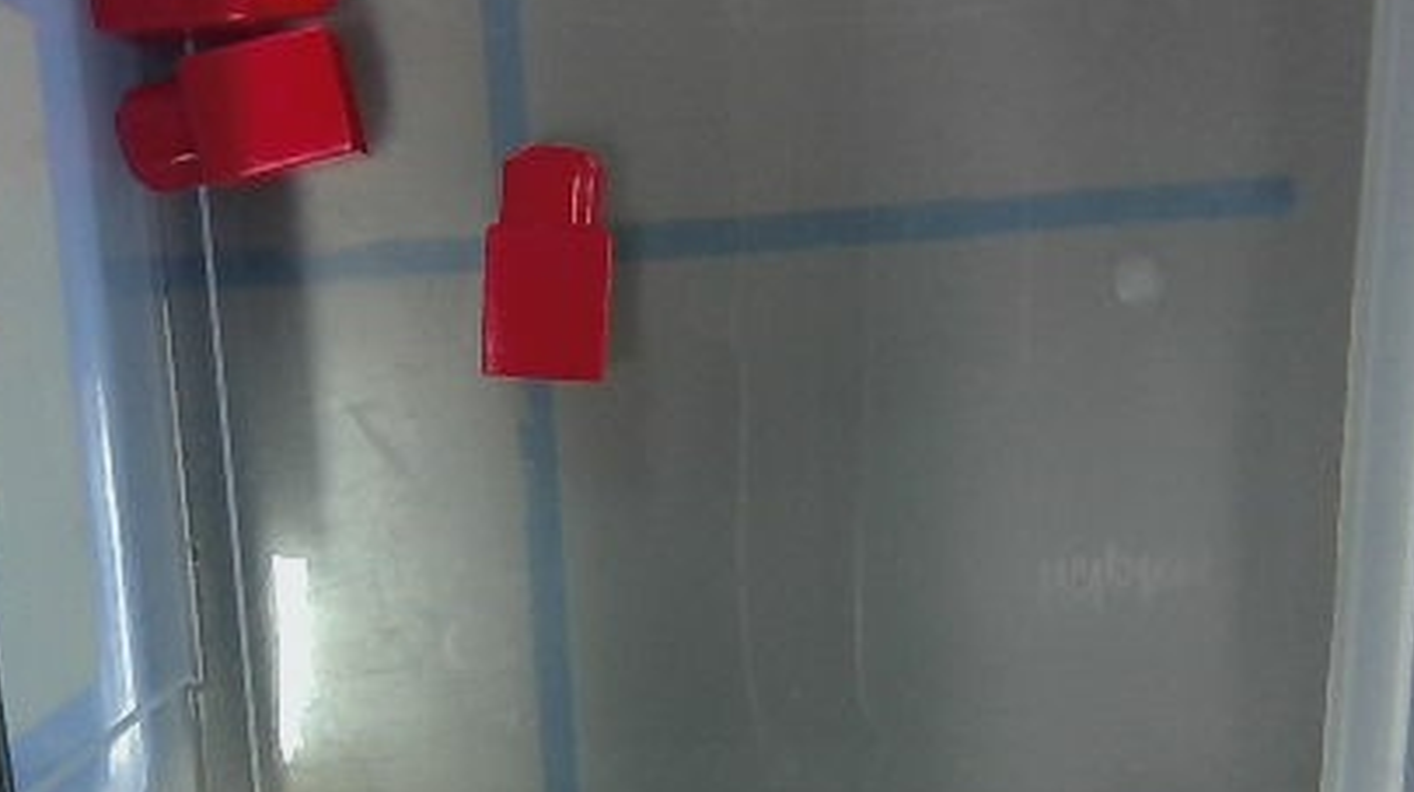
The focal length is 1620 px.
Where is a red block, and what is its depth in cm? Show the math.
Location: (549, 249)
Endpoints: (543, 379), (554, 149)
Size in pixels = √((554 - 543)² + (379 - 149)²) = 230 px
Real size ≈ 5.7 cm
Depth = focal length × real size / size in pixels = 1620 × 5.7 / 230 = 40.1 cm
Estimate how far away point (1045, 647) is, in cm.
45.4
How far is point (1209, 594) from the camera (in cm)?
45.0
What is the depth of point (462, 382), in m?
0.44
